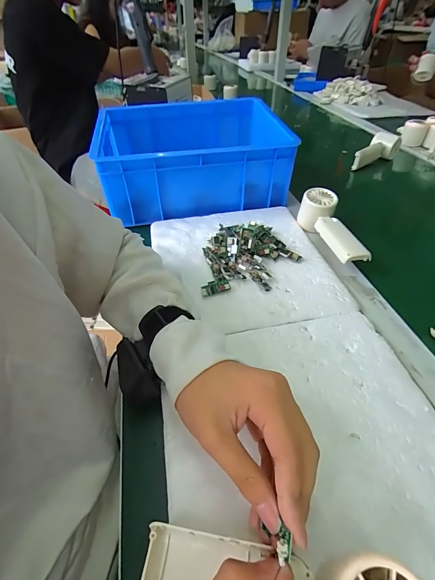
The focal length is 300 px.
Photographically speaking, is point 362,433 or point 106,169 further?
point 106,169

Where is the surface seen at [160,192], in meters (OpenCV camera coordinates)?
(-0.096, -0.164, 0.510)

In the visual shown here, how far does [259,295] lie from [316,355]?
4.19 inches

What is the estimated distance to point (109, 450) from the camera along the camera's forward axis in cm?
31.7

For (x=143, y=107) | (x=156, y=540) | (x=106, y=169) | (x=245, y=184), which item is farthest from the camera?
(x=143, y=107)

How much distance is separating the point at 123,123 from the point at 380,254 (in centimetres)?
83.0

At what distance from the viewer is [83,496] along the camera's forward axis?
0.298 meters

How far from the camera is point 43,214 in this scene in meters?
0.244

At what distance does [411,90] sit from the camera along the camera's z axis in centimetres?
119.8

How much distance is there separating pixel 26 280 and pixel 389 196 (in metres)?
0.915

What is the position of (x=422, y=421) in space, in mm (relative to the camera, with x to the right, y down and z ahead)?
(186, 120, 276)

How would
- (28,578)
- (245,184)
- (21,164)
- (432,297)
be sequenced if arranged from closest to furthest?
(21,164) → (28,578) → (245,184) → (432,297)

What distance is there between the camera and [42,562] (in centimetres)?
26.9

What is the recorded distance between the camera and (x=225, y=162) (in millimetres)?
490

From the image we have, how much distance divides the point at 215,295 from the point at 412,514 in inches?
10.79

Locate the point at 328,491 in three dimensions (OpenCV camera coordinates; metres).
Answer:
(0.086, 0.156, 0.236)

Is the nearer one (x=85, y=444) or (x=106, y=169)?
(x=85, y=444)

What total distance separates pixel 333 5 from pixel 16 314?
7.425ft

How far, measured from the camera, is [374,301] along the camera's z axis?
398mm

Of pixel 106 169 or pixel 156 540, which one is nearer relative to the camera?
pixel 156 540

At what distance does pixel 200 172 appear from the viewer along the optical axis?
49.8cm

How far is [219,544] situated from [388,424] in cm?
17.5

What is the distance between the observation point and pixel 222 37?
88.91 inches
